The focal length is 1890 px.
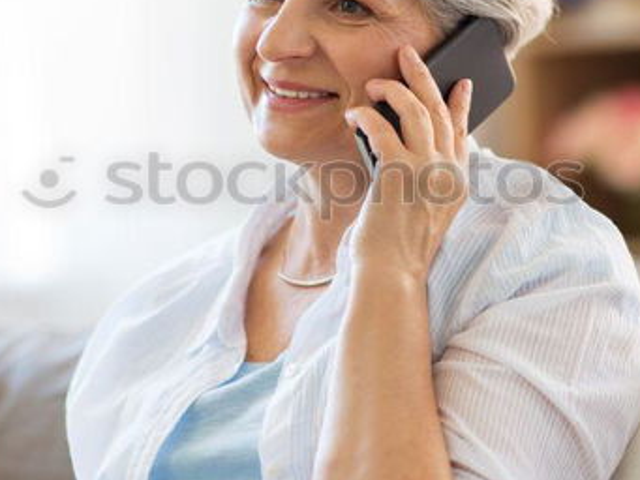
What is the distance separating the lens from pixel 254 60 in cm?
175

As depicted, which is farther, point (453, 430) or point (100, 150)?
point (100, 150)

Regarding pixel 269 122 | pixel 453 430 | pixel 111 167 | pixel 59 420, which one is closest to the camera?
pixel 453 430

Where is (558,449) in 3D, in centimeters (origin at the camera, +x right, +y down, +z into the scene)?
(18, 16, 143)

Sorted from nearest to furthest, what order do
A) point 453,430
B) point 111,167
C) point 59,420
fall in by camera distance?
point 453,430 < point 59,420 < point 111,167

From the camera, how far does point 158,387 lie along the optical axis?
67.7 inches

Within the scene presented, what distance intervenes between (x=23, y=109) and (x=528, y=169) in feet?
6.55

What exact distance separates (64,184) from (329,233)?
71.9 inches

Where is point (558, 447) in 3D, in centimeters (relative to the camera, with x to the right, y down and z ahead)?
(18, 16, 143)

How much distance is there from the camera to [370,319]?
1.45 metres

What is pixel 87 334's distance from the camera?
7.01ft

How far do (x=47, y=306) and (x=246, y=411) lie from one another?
1903 mm

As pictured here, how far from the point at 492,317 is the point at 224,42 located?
2.28 meters

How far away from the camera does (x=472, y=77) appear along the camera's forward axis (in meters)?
1.64

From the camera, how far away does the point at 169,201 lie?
130 inches

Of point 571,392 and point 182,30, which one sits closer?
point 571,392

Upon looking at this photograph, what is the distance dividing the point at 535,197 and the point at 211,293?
1.24 feet

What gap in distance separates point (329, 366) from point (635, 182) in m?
2.78

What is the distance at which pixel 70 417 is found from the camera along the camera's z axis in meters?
1.79

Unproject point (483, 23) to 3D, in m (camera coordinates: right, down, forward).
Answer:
(0.14, -0.19, 1.64)

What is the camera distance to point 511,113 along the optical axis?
4345mm

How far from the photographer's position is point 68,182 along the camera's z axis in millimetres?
3506
